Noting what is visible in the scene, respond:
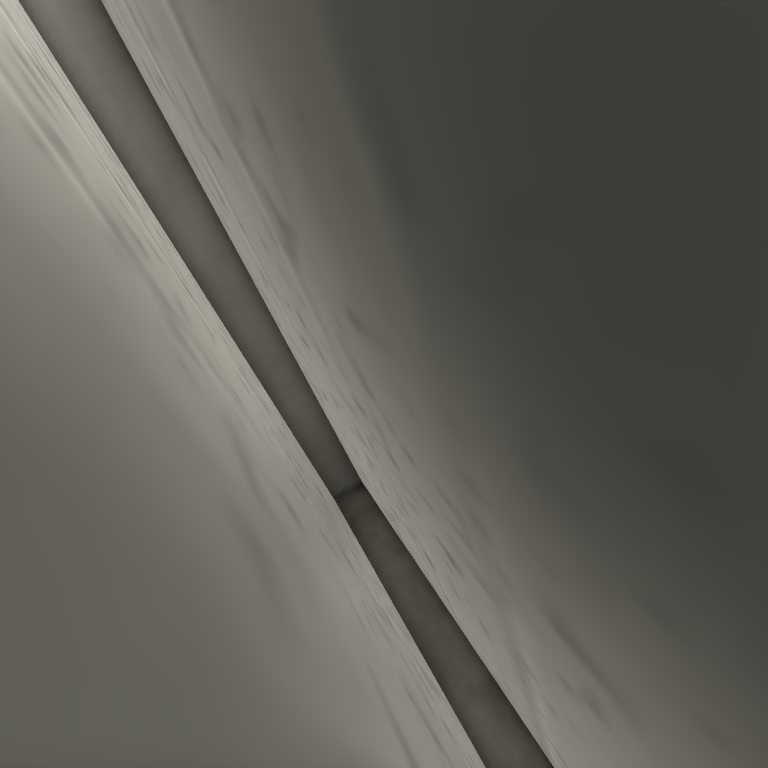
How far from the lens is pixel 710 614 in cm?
13.9

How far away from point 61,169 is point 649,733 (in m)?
0.465

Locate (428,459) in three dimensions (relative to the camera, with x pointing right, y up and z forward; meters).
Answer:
(0.040, -0.068, 0.388)

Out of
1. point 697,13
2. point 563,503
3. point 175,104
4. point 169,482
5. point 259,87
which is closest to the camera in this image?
point 697,13

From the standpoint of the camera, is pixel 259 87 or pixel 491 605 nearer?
pixel 259 87

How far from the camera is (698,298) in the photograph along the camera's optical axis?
0.284 feet

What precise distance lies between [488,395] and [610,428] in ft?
0.232

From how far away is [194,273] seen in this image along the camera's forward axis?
1.033 m

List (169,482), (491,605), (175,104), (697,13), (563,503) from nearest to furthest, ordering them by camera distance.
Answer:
(697,13)
(169,482)
(563,503)
(491,605)
(175,104)

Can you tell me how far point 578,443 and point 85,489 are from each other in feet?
0.475

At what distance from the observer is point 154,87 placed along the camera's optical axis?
29.52 inches

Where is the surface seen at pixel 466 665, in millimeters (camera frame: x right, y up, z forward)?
(205, -701, 1079)

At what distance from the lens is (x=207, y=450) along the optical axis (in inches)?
7.56

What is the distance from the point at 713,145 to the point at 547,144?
0.119 feet

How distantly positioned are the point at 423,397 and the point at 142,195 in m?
0.918

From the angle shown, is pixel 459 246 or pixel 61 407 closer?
pixel 61 407

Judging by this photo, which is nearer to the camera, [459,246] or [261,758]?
[261,758]

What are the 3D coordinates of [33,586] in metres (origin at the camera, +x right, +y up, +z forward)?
(-0.047, -0.027, 0.058)

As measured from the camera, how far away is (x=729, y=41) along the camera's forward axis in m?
0.062

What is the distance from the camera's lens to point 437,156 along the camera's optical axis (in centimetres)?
13.8

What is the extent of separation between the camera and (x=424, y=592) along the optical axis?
1246mm

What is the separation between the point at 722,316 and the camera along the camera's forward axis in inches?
3.31

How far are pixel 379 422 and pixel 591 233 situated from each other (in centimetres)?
43.2
